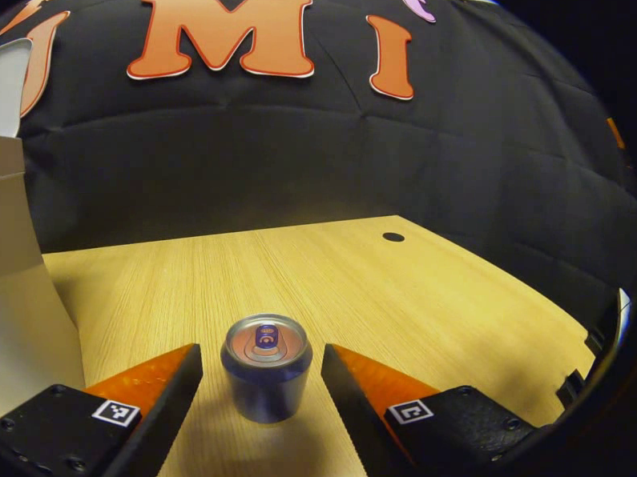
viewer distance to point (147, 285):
36cm.
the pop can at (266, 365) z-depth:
13cm.
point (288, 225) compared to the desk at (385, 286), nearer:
The desk at (385, 286).
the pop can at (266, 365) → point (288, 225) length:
53cm.
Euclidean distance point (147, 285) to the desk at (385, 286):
41cm.
